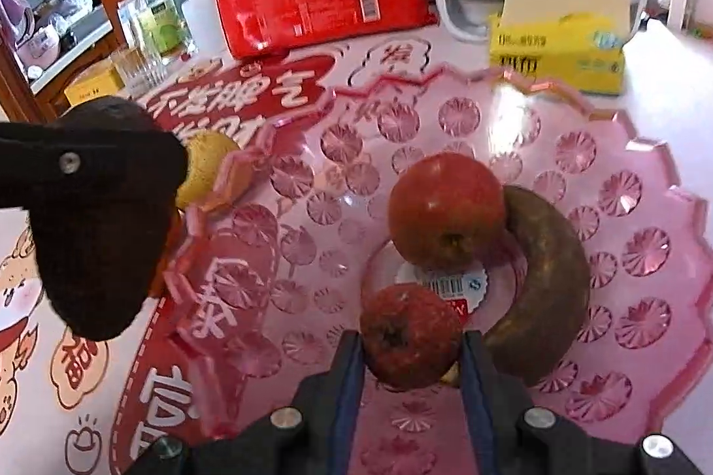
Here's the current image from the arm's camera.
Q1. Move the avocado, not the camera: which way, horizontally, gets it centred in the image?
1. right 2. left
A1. 1

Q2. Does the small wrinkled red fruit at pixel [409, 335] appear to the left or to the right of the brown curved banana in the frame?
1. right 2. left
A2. 2

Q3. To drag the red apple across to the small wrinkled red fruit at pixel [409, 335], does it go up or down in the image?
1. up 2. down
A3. 2

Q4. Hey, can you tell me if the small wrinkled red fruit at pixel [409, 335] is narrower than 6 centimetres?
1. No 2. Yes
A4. 2

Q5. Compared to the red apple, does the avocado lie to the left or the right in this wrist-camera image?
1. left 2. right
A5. 1

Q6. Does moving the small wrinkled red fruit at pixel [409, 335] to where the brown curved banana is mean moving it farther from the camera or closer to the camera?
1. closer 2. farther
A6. 2

